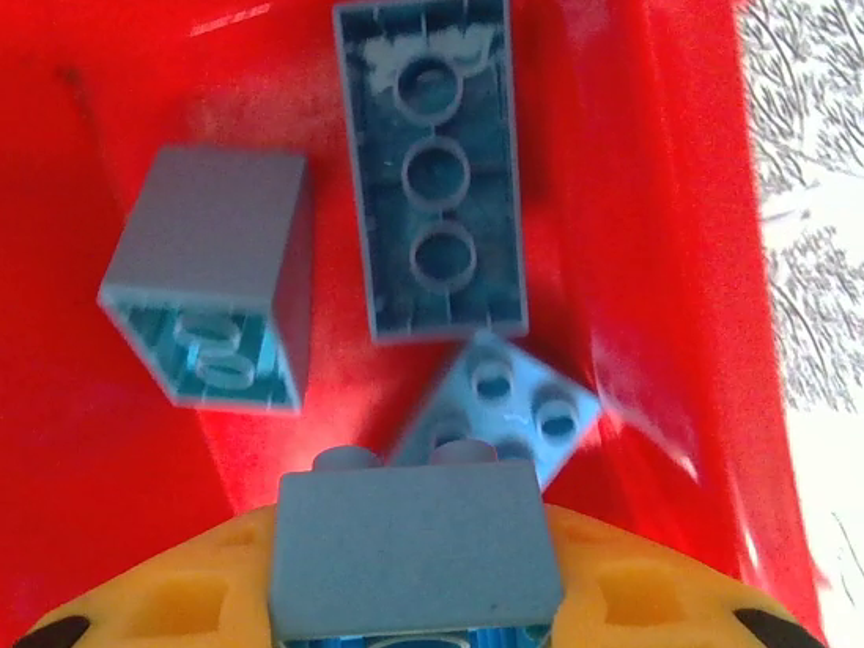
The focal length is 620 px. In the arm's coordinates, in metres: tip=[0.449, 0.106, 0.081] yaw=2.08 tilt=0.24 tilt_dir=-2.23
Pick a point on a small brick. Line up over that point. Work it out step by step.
Small brick: pixel (499, 403)
Going straight down, the gripper lands at: (409, 541)
Error right in the image ~ 0.016 m
Error up in the image ~ 0.008 m
Image right, in the arm's axes = (cos(yaw), sin(yaw)) = (cos(2.08), sin(2.08)) = (-0.487, 0.873)
Image up, in the arm's axes = (-sin(yaw), cos(yaw)) = (-0.873, -0.487)
Move = error right * image right + error up * image up = 0.016 * (-0.487, 0.873) + 0.008 * (-0.873, -0.487) = (-0.015, 0.010) m
Target = tip + move = (0.449, 0.106) + (-0.015, 0.010) = (0.434, 0.116) m
Length of the move = sqrt((-0.015)**2 + 0.010**2) = 0.018 m
Lined up before the move (within 0.02 m)? 0.018 < 0.02, so yes
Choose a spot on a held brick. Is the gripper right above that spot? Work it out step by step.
Held brick: pixel (413, 568)
Going straight down, the gripper lands at: (409, 541)
Error right in the image ~ 0.002 m
Error up in the image ~ 0.012 m (measured in the arm's xy plane; from this camera angle, the point appears below the landing spot)
Image right, in the arm's axes = (cos(yaw), sin(yaw)) = (cos(2.08), sin(2.08)) = (-0.487, 0.873)
Image up, in the arm's axes = (-sin(yaw), cos(yaw)) = (-0.873, -0.487)
Move = error right * image right + error up * image up = 0.002 * (-0.487, 0.873) + 0.012 * (-0.873, -0.487) = (-0.011, -0.004) m
Target = tip + move = (0.449, 0.106) + (-0.011, -0.004) = (0.438, 0.102) m
Length of the move = sqrt((-0.011)**2 + (-0.004)**2) = 0.012 m
Lined up (within 0.02 m)? 0.012 < 0.02, so yes
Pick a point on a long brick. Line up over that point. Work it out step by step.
Long brick: pixel (430, 181)
Going straight down, the gripper lands at: (409, 541)
Error right in the image ~ 0.002 m
Error up in the image ~ 0.054 m
Image right, in the arm's axes = (cos(yaw), sin(yaw)) = (cos(2.08), sin(2.08)) = (-0.487, 0.873)
Image up, in the arm's axes = (-sin(yaw), cos(yaw)) = (-0.873, -0.487)
Move = error right * image right + error up * image up = 0.002 * (-0.487, 0.873) + 0.054 * (-0.873, -0.487) = (-0.048, -0.025) m
Target = tip + move = (0.449, 0.106) + (-0.048, -0.025) = (0.401, 0.081) m
Length of the move = sqrt((-0.048)**2 + (-0.025)**2) = 0.054 m
Lined up before the move (within 0.02 m)? 0.054 >= 0.02, so no
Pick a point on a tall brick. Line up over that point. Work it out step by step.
Tall brick: pixel (214, 268)
Going straight down, the gripper lands at: (409, 541)
Error right in the image ~ -0.037 m
Error up in the image ~ 0.039 m
Image right, in the arm's axes = (cos(yaw), sin(yaw)) = (cos(2.08), sin(2.08)) = (-0.487, 0.873)
Image up, in the arm's axes = (-sin(yaw), cos(yaw)) = (-0.873, -0.487)
Move = error right * image right + error up * image up = -0.037 * (-0.487, 0.873) + 0.039 * (-0.873, -0.487) = (-0.016, -0.051) m
Target = tip + move = (0.449, 0.106) + (-0.016, -0.051) = (0.433, 0.055) m
Length of the move = sqrt((-0.016)**2 + (-0.051)**2) = 0.053 m
Lined up before the move (within 0.02 m)? 0.053 >= 0.02, so no
